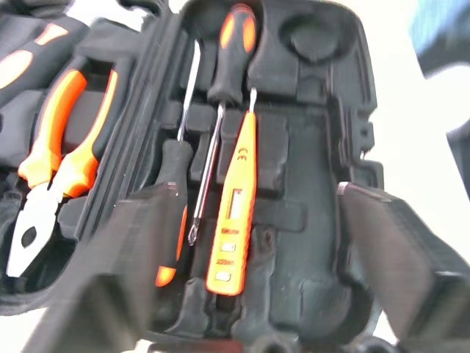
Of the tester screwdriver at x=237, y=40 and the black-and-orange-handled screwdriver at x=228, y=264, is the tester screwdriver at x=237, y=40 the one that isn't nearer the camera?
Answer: Yes.
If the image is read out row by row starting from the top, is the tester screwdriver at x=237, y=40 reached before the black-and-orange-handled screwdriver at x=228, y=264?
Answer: Yes.
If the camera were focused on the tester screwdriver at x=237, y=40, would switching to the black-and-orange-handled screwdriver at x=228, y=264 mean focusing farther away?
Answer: No.
